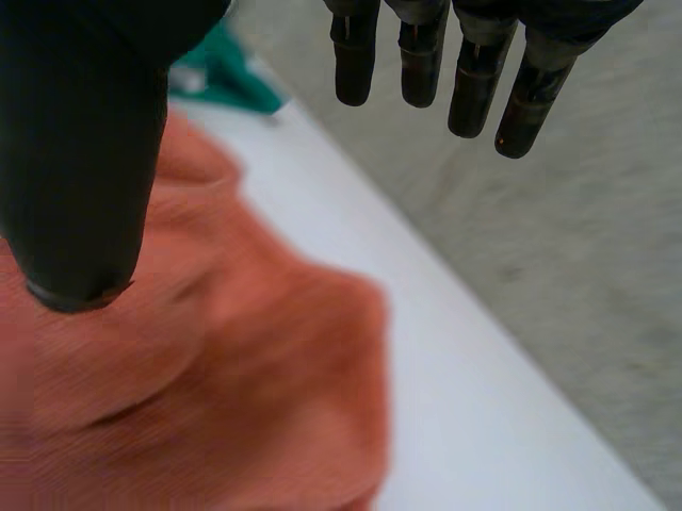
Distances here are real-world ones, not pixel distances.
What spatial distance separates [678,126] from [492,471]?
0.477 meters

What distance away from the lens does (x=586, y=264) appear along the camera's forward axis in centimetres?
59.5

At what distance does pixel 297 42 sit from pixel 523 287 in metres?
0.616

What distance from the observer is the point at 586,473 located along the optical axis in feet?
1.666

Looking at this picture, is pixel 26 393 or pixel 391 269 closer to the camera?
pixel 26 393

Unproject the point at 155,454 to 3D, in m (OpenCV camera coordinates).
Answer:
(-0.100, 0.111, 0.229)

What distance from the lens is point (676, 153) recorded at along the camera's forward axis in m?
0.526

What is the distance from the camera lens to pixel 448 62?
0.664m

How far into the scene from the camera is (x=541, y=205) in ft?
2.027

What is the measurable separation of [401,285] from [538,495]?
267mm

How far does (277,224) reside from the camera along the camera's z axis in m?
0.468

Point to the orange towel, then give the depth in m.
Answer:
(213, 374), 0.285 m

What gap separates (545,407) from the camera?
56.5cm

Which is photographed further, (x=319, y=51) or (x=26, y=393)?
(x=319, y=51)

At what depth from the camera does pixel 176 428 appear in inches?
9.66

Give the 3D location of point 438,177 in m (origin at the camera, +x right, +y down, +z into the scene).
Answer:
(0.168, -0.124, 0.698)

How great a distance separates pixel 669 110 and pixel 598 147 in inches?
3.33

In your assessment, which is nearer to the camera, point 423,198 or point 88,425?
point 88,425
